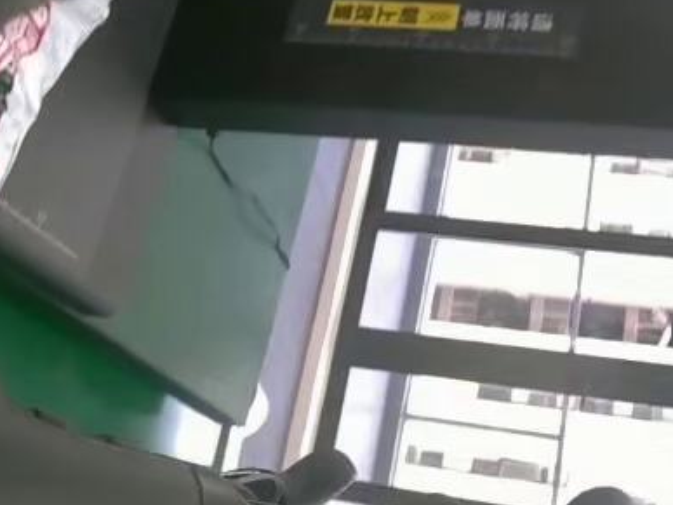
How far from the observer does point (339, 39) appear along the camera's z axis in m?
0.532

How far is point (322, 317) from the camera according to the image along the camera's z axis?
126.08 inches

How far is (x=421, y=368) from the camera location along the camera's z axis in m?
3.101

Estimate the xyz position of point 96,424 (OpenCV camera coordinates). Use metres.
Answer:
(-0.206, 0.151, 0.673)

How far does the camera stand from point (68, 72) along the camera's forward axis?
477mm

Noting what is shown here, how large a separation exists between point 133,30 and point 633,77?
1.082ft

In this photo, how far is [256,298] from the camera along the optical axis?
0.838 metres

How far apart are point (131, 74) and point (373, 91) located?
0.533 feet

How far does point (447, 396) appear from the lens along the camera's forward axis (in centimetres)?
305.6

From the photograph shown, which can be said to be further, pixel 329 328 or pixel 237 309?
pixel 329 328

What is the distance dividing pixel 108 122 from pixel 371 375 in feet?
9.064

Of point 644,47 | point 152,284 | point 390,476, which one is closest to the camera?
point 644,47

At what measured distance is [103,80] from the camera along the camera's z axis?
50.9 centimetres

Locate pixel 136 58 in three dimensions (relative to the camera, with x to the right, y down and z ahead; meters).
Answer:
(-0.131, -0.129, 0.539)

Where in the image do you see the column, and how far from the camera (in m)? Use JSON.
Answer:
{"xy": [611, 53], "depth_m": 0.472}

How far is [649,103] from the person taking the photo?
452mm

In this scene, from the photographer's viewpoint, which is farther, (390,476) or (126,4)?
(390,476)

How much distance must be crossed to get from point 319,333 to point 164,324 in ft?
8.290
